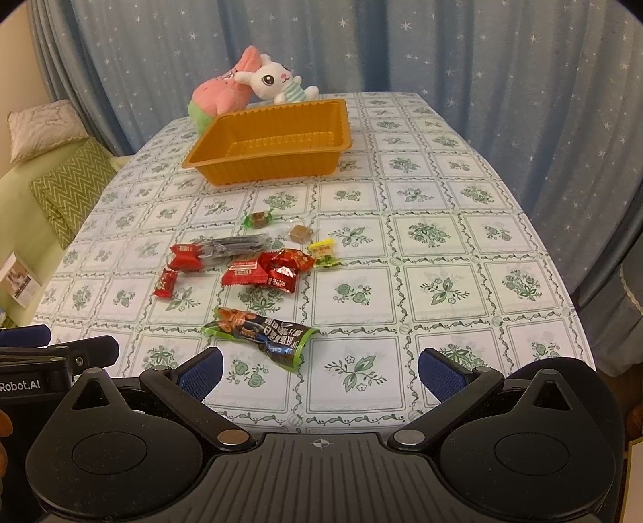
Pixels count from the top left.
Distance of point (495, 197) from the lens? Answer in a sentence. The estimated depth of point (495, 197) from the camera is 0.40 m.
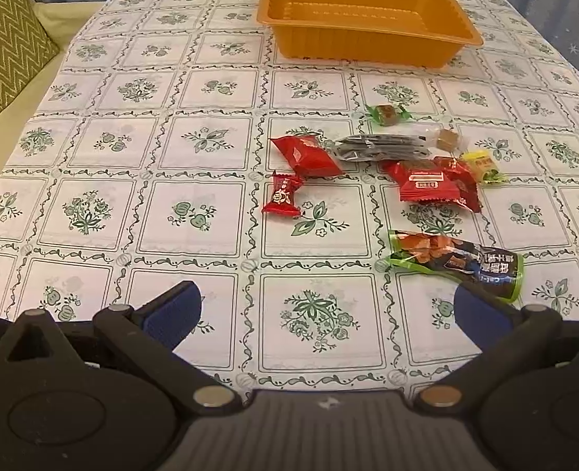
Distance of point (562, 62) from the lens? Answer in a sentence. The estimated depth of point (562, 62) from the camera is 0.49 m.
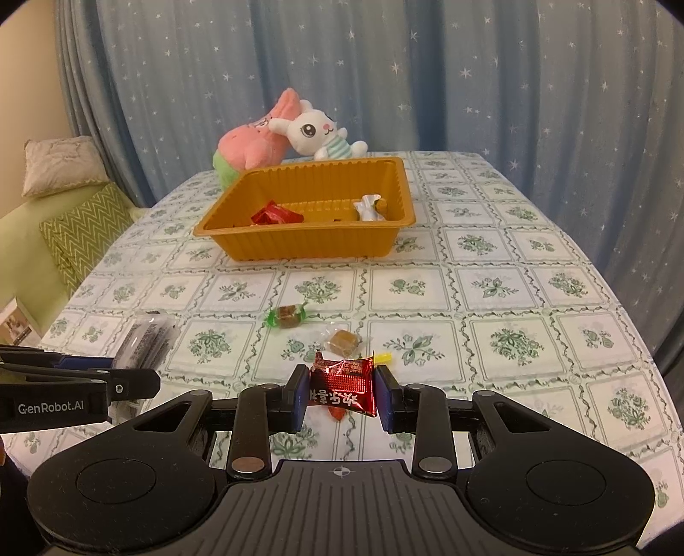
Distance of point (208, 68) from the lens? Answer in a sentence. The estimated depth of point (208, 68) from the camera is 0.79 m.
